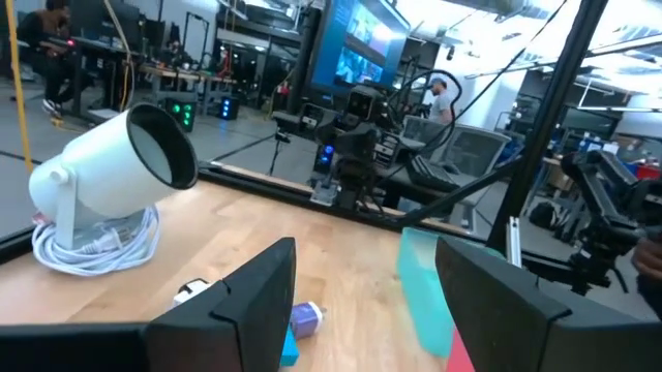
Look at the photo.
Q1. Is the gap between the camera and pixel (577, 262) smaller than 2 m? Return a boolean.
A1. true

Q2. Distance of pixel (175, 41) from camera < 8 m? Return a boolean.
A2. true

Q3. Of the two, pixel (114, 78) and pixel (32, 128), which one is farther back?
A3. pixel (114, 78)

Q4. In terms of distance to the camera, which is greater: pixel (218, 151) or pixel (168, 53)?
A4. pixel (168, 53)

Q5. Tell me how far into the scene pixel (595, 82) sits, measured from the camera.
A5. 4.61 m

